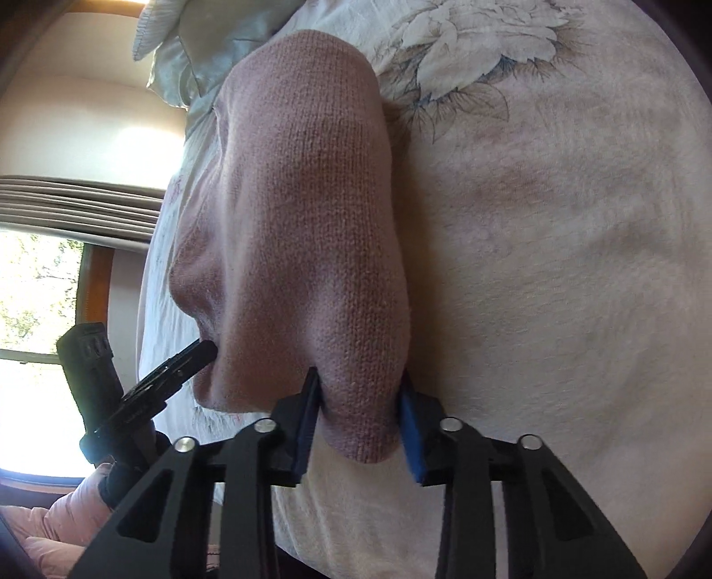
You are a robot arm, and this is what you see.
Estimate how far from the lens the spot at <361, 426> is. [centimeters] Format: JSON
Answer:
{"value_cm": 10.2}
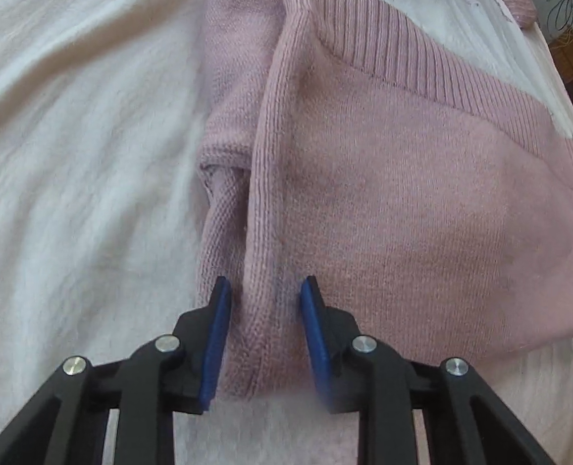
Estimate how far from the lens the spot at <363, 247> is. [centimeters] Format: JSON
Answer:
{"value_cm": 14.2}
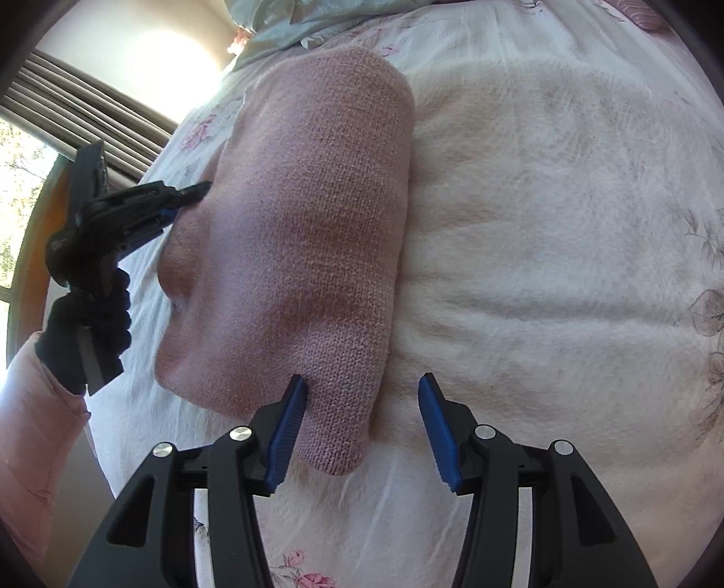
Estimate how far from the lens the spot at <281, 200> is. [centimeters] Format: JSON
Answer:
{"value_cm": 12.9}
